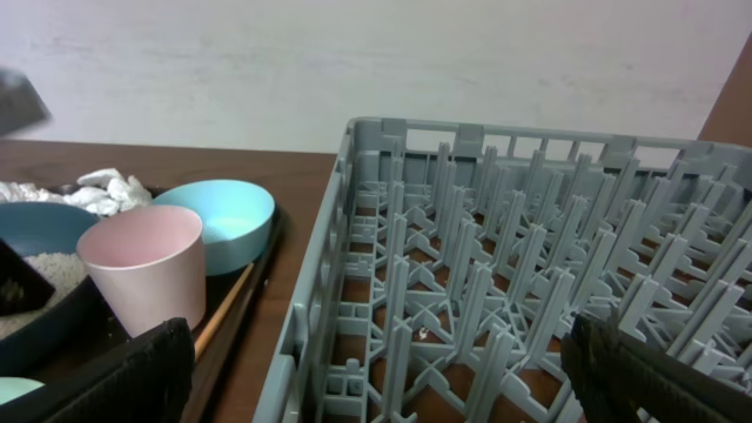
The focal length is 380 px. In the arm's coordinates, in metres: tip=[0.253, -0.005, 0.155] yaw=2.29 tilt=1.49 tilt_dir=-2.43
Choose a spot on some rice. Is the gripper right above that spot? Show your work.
Rice: at (59, 266)
Spot straight below the gripper: below the image
Error right in the image: about -0.273 m
Error up in the image: about 0.200 m
Image right, in the arm's axes = (cos(yaw), sin(yaw)) = (cos(2.29), sin(2.29)) = (-0.659, 0.752)
Image up, in the arm's axes = (-sin(yaw), cos(yaw)) = (-0.752, -0.659)
Move = error right * image right + error up * image up = -0.273 * (-0.659, 0.752) + 0.200 * (-0.752, -0.659) = (0.030, -0.337) m
New position = tip + move = (0.253, -0.005) + (0.030, -0.337) = (0.283, -0.342) m
Distance to move = sqrt(0.030^2 + (-0.337)^2) = 0.338 m
Lined up (within 0.02 m)? 0.338 >= 0.02, so no
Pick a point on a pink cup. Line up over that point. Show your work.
Pink cup: at (139, 248)
Spot straight below the gripper: below the image
Error right in the image: about -0.175 m
Error up in the image: about 0.171 m
Image right, in the arm's axes = (cos(yaw), sin(yaw)) = (cos(2.29), sin(2.29)) = (-0.659, 0.752)
Image up, in the arm's axes = (-sin(yaw), cos(yaw)) = (-0.752, -0.659)
Move = error right * image right + error up * image up = -0.175 * (-0.659, 0.752) + 0.171 * (-0.752, -0.659) = (-0.013, -0.244) m
New position = tip + move = (0.253, -0.005) + (-0.013, -0.244) = (0.240, -0.249) m
Distance to move = sqrt((-0.013)^2 + (-0.244)^2) = 0.244 m
Lined up already (within 0.02 m)? 0.244 >= 0.02, so no
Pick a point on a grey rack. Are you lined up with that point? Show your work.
Grey rack: at (437, 283)
Spot straight below the gripper: below the image
Error right in the image: about 0.062 m
Error up in the image: about 0.195 m
Image right, in the arm's axes = (cos(yaw), sin(yaw)) = (cos(2.29), sin(2.29)) = (-0.659, 0.752)
Image up, in the arm's axes = (-sin(yaw), cos(yaw)) = (-0.752, -0.659)
Move = error right * image right + error up * image up = 0.062 * (-0.659, 0.752) + 0.195 * (-0.752, -0.659) = (-0.187, -0.082) m
New position = tip + move = (0.253, -0.005) + (-0.187, -0.082) = (0.066, -0.087) m
Distance to move = sqrt((-0.187)^2 + (-0.082)^2) = 0.204 m
Lined up (within 0.02 m)? 0.204 >= 0.02, so no
